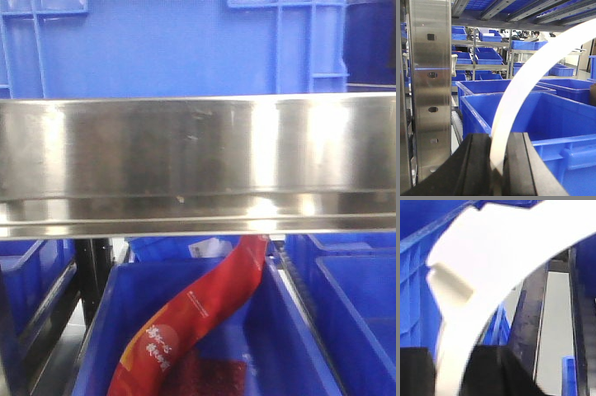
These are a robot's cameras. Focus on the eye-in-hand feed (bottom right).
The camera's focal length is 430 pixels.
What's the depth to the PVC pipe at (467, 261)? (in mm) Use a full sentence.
The distance from the camera to the PVC pipe at (467, 261) is 109 millimeters.
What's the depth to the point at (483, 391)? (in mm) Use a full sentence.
The distance from the camera to the point at (483, 391) is 97 millimeters.
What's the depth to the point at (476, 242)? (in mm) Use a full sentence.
The distance from the camera to the point at (476, 242) is 110 millimeters.
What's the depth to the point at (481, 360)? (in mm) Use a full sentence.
The distance from the camera to the point at (481, 360) is 106 millimeters.
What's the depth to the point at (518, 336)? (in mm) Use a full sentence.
The distance from the camera to the point at (518, 336) is 558 millimeters.
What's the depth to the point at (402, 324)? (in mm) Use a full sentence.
The distance from the camera to the point at (402, 324) is 372 millimeters.
